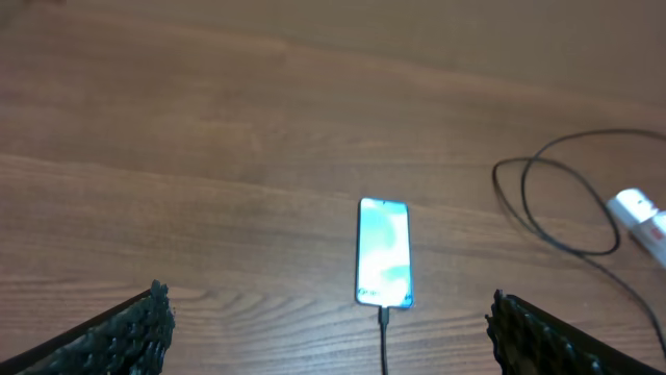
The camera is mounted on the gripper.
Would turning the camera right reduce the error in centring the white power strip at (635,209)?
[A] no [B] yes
B

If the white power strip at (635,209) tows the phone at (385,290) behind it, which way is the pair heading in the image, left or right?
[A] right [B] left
A

